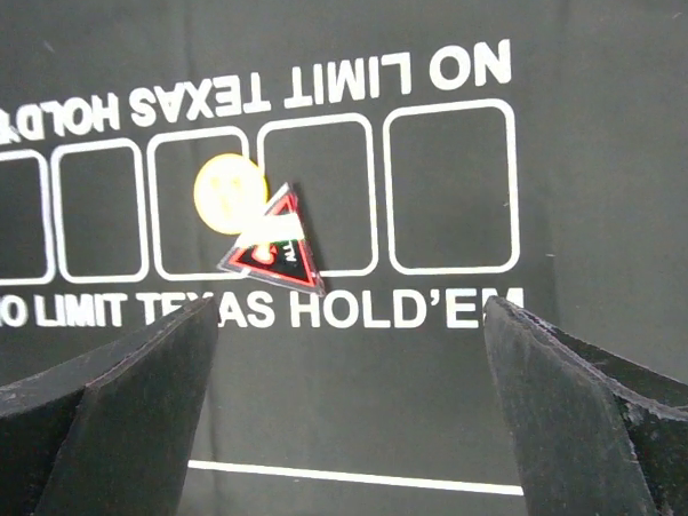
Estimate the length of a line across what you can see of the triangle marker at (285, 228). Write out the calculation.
Real size ≈ 5.6 cm
Opposite edges: (270, 282), (295, 193)
Apparent size = √((295 - 270)² + (282 - 193)²) = 92 px
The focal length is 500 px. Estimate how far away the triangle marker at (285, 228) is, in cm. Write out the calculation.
Distance from the camera = focal length · real size / apparent size = 500 · 5.6 / 92 = 30.4 cm
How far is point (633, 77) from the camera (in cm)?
25.3
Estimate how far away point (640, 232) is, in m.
0.256
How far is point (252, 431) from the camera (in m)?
0.320
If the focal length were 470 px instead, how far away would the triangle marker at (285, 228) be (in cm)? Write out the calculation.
Distance from the camera = focal length · real size / apparent size = 470 · 5.6 / 92 = 28.6 cm
